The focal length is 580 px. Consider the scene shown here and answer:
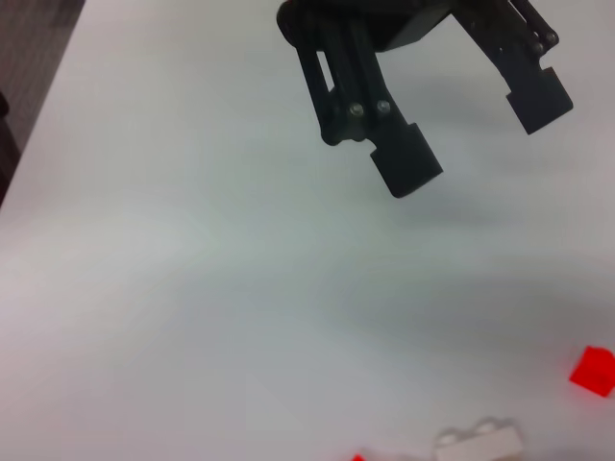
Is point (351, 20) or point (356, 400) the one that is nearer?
point (351, 20)

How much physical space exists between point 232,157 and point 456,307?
0.485 ft

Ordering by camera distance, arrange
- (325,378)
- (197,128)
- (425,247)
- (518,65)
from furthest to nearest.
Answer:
(197,128) → (425,247) → (325,378) → (518,65)

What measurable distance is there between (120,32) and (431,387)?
321mm

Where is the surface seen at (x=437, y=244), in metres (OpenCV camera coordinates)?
(0.060, 0.005, 0.280)

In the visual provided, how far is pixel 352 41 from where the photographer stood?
17.4 centimetres

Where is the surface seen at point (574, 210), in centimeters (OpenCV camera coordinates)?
(12.9, -1.1, 29.0)

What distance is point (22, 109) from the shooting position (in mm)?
1478

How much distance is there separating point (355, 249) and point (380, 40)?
0.116 meters

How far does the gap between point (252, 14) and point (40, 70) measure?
1.387 meters

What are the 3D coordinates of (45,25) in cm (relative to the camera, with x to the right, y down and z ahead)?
(-78.4, -61.2, 172.3)

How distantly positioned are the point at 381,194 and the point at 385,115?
0.135 meters

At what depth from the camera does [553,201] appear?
11.61 inches

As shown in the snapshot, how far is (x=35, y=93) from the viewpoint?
59.84 inches

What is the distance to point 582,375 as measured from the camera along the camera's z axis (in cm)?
22.9

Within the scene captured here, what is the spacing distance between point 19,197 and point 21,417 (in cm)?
12.6

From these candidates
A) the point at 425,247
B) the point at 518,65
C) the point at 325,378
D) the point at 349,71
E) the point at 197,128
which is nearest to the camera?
the point at 349,71

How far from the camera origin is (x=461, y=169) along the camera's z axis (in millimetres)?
312

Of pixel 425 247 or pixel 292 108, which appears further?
pixel 292 108

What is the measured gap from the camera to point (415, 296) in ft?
0.859

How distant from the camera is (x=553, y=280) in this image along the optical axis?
0.265 meters

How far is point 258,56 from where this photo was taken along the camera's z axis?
1.260ft

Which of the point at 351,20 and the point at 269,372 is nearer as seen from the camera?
the point at 351,20
